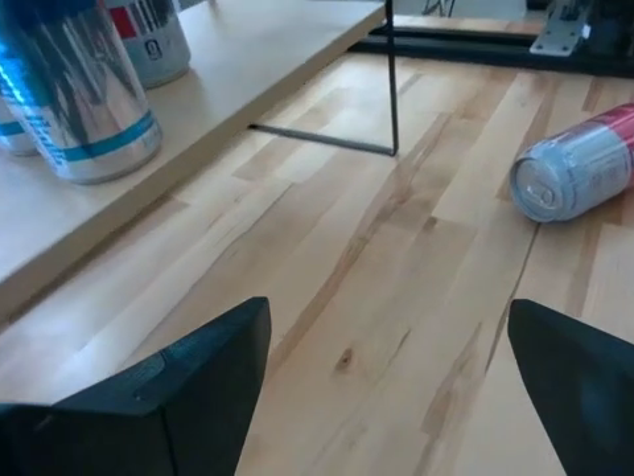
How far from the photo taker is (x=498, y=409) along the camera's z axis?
24.0cm

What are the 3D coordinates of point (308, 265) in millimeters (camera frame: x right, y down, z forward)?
(-6, 22, 354)

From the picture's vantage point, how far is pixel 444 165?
41.9 centimetres

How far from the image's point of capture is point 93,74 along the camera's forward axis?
179 mm

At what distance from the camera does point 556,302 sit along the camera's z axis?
0.930 ft

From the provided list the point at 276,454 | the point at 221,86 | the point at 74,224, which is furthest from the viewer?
the point at 221,86

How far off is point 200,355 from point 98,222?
0.143m

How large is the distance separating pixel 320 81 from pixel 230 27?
0.875 ft

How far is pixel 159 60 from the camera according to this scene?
277 millimetres

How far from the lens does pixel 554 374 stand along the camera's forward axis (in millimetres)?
83

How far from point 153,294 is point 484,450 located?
10.74 inches

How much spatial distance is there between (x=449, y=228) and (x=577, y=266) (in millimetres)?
102

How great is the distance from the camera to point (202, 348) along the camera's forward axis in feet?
0.253

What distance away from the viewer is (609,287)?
0.284 metres

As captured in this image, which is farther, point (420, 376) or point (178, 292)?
point (178, 292)

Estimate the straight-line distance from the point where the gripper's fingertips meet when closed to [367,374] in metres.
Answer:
0.179

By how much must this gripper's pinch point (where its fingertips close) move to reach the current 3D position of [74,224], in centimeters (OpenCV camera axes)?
(-12.1, -2.6, 8.1)

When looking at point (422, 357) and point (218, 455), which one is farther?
point (422, 357)

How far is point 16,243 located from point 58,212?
0.068 ft

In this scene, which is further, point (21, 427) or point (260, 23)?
point (260, 23)

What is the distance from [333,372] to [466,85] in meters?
0.423

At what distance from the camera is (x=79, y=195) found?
20.3 cm

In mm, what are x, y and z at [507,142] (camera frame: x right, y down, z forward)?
(199, -100, 431)

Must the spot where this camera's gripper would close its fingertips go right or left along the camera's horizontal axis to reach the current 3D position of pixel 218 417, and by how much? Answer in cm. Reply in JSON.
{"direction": "left", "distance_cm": 3.6}

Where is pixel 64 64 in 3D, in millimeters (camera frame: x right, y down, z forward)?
(-97, -67, 172)

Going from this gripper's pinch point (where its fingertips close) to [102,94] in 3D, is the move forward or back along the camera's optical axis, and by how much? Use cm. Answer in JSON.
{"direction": "forward", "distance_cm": 7.6}

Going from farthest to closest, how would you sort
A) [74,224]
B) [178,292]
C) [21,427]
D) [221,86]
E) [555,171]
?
[178,292]
[555,171]
[221,86]
[74,224]
[21,427]
